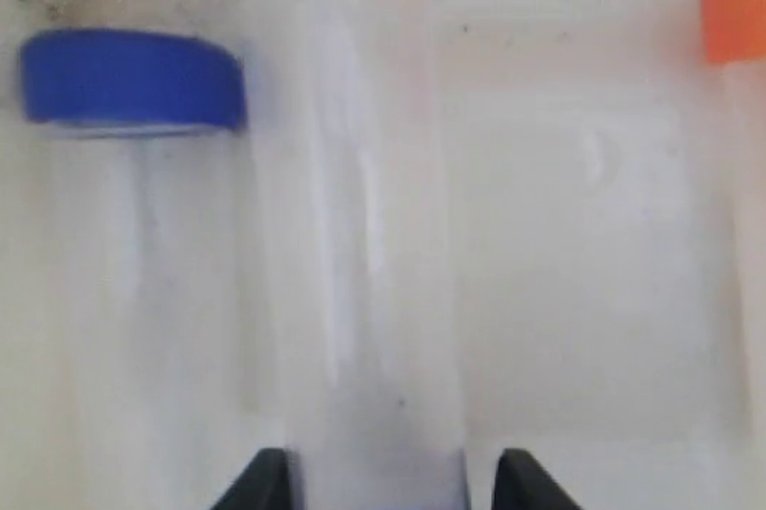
Q: Panning which way, left or right, would be sensible if you want the blue cap at (102, 79) centred in the shot?
A: right
B: left
A: B
Q: If someone who confuses left with right were asked to point at the object on the right here, which would they point at, the orange cap at (745, 29) or the blue cap at (102, 79)?
A: the blue cap
B: the orange cap
A: A
Q: From the camera's own point of view, is the orange cap at (745, 29) toward its left or right?
A: right
B: left
A: A
